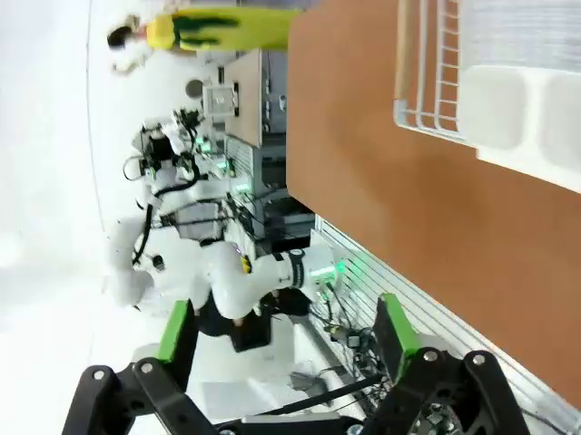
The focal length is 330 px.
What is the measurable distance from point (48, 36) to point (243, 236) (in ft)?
16.301

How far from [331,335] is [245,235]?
1381 millimetres

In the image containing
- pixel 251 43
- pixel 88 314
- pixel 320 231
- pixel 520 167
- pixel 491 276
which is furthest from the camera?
pixel 88 314

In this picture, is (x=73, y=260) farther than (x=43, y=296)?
Yes

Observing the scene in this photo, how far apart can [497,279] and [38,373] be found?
4534 millimetres

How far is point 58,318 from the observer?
3941mm

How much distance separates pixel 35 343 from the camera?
130.51 inches

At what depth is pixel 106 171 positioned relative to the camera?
5.058 meters

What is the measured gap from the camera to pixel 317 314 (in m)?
1.215

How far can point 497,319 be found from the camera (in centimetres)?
39.3

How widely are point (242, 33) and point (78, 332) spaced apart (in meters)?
4.218

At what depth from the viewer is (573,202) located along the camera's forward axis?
0.276 meters

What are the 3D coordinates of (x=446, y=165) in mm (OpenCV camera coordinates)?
(244, -91, 472)

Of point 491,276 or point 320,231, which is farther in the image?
point 320,231

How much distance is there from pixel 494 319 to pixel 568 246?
164mm

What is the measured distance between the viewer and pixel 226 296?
2.933 feet

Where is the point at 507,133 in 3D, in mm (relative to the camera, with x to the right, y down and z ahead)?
(178, -74, 223)

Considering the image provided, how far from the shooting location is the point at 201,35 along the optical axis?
2.435 metres

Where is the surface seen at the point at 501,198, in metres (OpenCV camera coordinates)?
(0.284, -0.034, 0.379)

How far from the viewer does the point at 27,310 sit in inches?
159.15

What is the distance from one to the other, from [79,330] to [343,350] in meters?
4.243

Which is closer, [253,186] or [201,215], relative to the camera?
[253,186]

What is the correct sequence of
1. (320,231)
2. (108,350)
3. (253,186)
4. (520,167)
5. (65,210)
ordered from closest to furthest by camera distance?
(520,167)
(320,231)
(253,186)
(108,350)
(65,210)
